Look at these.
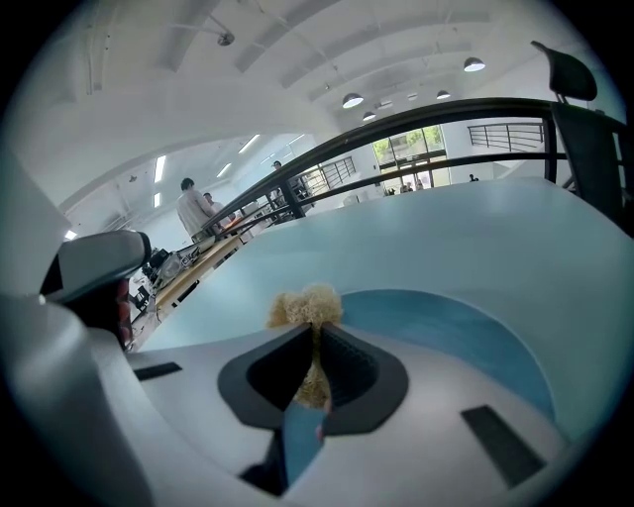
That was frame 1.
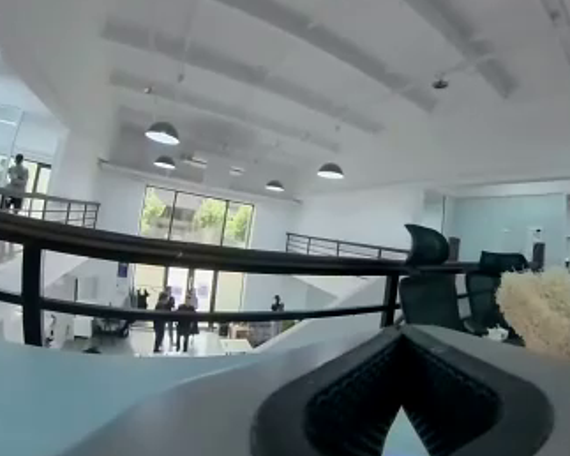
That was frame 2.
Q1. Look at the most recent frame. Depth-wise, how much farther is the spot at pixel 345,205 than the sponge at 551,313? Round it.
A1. Around 6.05 m deeper.

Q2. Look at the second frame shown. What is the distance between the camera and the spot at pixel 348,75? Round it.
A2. Estimated at 3.83 m.

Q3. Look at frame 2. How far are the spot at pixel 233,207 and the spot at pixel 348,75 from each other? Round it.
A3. Somewhere around 4.35 m.

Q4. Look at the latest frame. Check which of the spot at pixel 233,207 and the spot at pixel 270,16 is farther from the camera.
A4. The spot at pixel 233,207 lies farther out.

